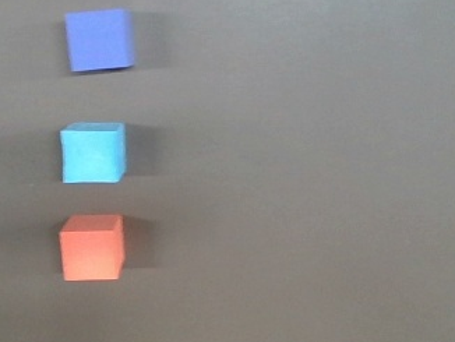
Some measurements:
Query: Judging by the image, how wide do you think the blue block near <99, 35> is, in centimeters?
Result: Around 6.7 cm.
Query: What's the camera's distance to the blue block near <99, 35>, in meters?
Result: Around 0.570 m.
